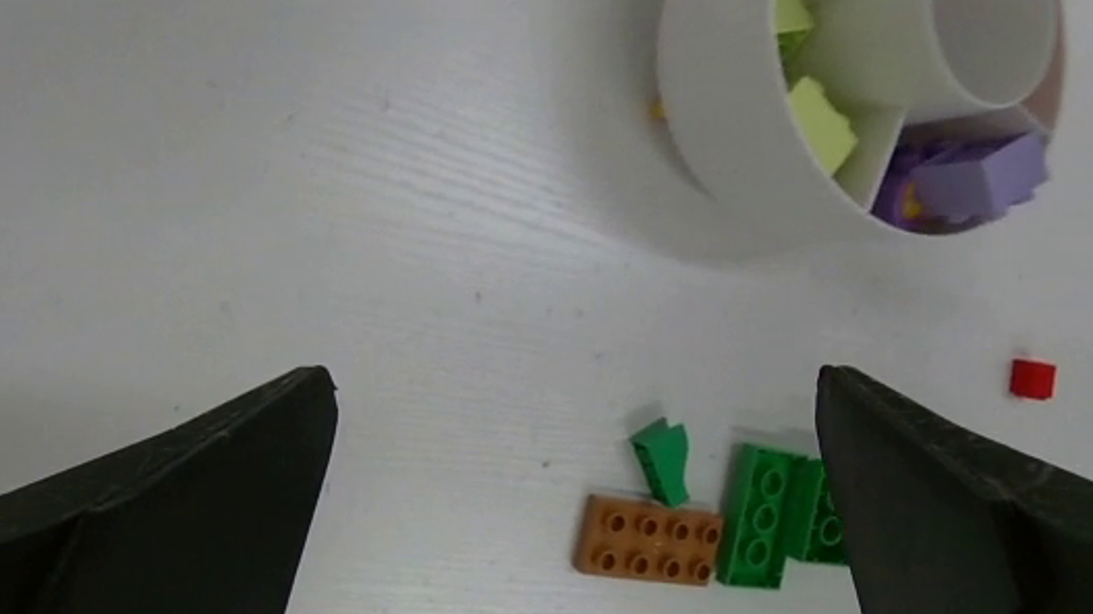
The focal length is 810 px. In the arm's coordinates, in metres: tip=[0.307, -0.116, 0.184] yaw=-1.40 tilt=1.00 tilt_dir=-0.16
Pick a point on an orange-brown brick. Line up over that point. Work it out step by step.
Orange-brown brick: pixel (643, 542)
Where the gripper would land: (382, 353)
Error right in the image ≈ 0.107 m
Error up in the image ≈ -0.082 m
Image right, in the arm's axes = (cos(yaw), sin(yaw)) = (cos(-1.40), sin(-1.40)) = (0.170, -0.985)
Image up, in the arm's axes = (-sin(yaw), cos(yaw)) = (0.985, 0.170)
Move = error right × image right + error up × image up = 0.107 × (0.170, -0.985) + (-0.082) × (0.985, 0.170) = (-0.063, -0.119) m
Target = tip + move = (0.307, -0.116) + (-0.063, -0.119) = (0.244, -0.235) m
Length of the move = √((-0.063)² + (-0.119)²) = 0.135 m
Lined up to begin with (within 0.02 m)? 0.135 ≥ 0.02, so no
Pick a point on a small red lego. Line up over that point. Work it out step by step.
Small red lego: pixel (1031, 376)
Where the gripper would land: (382, 353)
Error right in the image ≈ 0.346 m
Error up in the image ≈ -0.021 m
Image right, in the arm's axes = (cos(yaw), sin(yaw)) = (cos(-1.40), sin(-1.40)) = (0.170, -0.985)
Image up, in the arm's axes = (-sin(yaw), cos(yaw)) = (0.985, 0.170)
Move = error right × image right + error up × image up = 0.346 × (0.170, -0.985) + (-0.021) × (0.985, 0.170) = (0.038, -0.344) m
Target = tip + move = (0.307, -0.116) + (0.038, -0.344) = (0.345, -0.460) m
Length of the move = √(0.038² + (-0.344)²) = 0.346 m
Lined up to begin with (within 0.02 m)? 0.346 ≥ 0.02, so no
